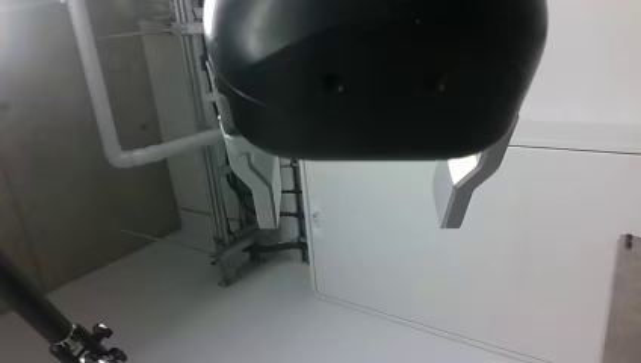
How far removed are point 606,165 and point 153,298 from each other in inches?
66.74

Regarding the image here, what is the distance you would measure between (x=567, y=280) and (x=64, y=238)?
201.0 cm

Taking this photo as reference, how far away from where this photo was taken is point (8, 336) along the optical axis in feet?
5.828

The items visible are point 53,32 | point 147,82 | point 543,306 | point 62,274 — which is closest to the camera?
point 543,306

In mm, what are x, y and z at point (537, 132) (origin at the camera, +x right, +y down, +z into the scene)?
(569, -171, 1240)

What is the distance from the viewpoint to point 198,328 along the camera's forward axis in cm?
170.4

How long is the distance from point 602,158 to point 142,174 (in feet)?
6.748

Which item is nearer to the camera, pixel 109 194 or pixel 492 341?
pixel 492 341

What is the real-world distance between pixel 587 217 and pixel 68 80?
206.2cm

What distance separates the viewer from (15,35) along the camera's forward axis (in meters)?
1.815

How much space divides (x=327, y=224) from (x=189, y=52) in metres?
0.840

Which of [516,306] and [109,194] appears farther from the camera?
[109,194]

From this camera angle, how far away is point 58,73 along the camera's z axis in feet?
6.484

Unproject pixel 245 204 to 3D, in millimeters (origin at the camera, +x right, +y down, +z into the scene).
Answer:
(-356, 40, 2039)

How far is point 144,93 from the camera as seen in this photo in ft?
7.903

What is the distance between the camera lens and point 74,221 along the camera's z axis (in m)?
2.109

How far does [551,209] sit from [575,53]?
1.329 ft

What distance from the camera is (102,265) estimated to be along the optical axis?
88.23 inches

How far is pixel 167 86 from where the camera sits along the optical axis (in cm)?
237.1

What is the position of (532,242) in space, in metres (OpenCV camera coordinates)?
(0.576, 0.130, 1.283)

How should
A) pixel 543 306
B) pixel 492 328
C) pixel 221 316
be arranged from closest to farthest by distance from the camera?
pixel 543 306, pixel 492 328, pixel 221 316

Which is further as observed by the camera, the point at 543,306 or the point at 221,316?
the point at 221,316

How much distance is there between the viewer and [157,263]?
2.236 metres
